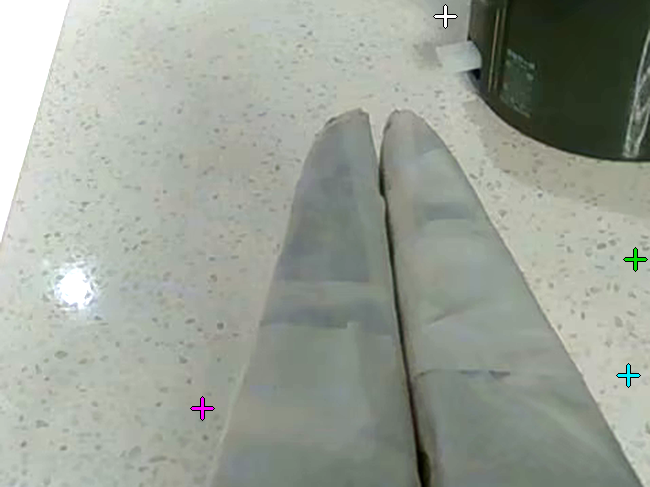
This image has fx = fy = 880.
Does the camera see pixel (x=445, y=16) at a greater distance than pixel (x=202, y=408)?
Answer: Yes.
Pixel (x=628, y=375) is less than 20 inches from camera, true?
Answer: Yes.
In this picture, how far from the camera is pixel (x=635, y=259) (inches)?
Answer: 14.4 inches.
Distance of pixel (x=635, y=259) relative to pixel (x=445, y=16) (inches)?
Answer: 7.7 inches.
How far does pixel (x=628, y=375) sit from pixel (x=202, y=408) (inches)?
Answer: 6.1 inches.
